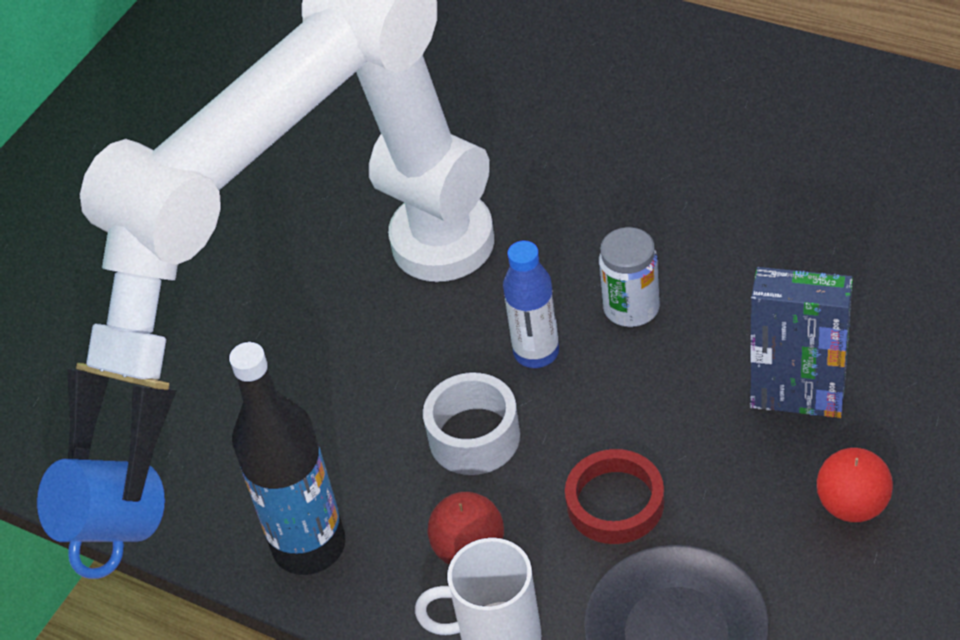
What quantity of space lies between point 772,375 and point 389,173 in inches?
18.29

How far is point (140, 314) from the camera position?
5.622 ft

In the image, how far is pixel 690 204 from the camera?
2071 mm

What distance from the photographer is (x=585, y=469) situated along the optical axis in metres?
1.821

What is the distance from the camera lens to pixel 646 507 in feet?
5.852

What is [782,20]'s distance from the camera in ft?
11.021

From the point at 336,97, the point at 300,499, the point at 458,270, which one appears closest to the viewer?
the point at 300,499

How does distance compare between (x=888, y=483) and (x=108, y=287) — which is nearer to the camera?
(x=888, y=483)

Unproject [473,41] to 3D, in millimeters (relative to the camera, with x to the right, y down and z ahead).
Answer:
(-8, -352, 2293)

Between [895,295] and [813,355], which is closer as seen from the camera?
[813,355]

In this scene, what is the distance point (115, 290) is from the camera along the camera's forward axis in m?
1.718

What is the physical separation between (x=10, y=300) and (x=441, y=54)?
61.4 centimetres

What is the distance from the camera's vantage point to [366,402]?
1938 millimetres

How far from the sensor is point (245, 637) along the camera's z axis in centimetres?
263.2

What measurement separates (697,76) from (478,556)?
0.777 meters

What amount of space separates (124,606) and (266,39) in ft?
2.941

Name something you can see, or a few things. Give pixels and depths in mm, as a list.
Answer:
- mug [96, 508]: 1682 mm
- bottle [284, 470]: 1672 mm

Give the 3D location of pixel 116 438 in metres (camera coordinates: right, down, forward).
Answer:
(-0.389, 0.127, 1.943)
